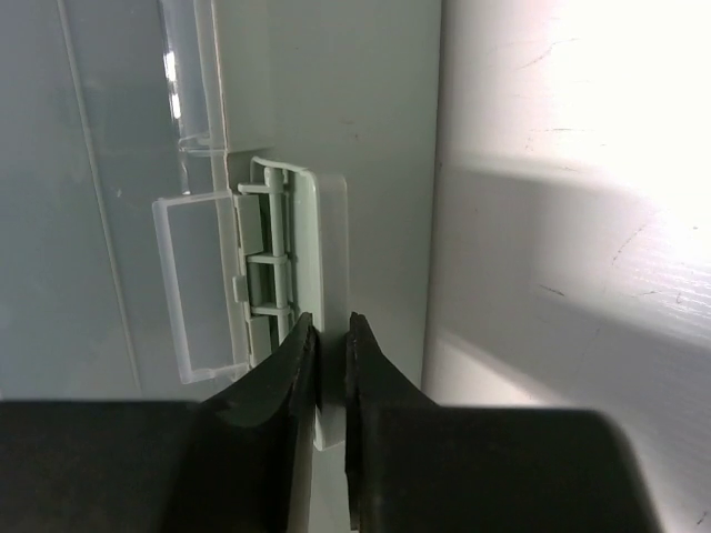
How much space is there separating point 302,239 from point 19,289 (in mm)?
118

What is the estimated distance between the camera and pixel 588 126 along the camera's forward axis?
0.476 ft

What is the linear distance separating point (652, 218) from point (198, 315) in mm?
163

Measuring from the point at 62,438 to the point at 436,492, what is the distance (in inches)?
1.09

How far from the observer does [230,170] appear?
0.501 feet

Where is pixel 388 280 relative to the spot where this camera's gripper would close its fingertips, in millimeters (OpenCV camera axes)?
(23, -13, 74)

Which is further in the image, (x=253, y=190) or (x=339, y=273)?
(x=253, y=190)

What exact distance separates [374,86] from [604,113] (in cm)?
9.0

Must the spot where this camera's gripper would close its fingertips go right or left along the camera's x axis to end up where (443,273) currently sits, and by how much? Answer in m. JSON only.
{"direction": "right", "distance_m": 0.051}

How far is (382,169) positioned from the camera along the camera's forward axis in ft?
0.658

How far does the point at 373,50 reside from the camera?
0.180 meters

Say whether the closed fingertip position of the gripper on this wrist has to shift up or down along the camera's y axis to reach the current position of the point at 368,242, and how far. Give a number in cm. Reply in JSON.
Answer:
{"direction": "up", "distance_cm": 3.1}

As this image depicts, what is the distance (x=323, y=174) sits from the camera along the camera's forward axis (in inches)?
4.75

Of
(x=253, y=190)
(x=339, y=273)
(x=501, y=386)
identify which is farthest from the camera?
(x=501, y=386)

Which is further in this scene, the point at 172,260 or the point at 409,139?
the point at 409,139

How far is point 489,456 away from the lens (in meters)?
0.032

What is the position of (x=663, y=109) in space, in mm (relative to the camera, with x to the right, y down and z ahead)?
(90, -48, 125)

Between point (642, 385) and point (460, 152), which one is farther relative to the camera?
point (460, 152)

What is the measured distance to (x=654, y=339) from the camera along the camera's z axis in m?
0.140

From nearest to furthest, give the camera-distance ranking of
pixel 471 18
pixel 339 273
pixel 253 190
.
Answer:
pixel 339 273, pixel 253 190, pixel 471 18

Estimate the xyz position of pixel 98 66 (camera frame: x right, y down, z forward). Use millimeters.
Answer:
(-89, -72, 149)

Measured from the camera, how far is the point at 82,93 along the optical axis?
0.152 m

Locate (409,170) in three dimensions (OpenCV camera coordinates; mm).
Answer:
(26, -49, 209)

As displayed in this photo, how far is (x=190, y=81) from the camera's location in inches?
5.69

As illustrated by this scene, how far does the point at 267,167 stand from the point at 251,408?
0.094m

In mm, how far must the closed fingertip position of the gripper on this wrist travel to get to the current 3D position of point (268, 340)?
37
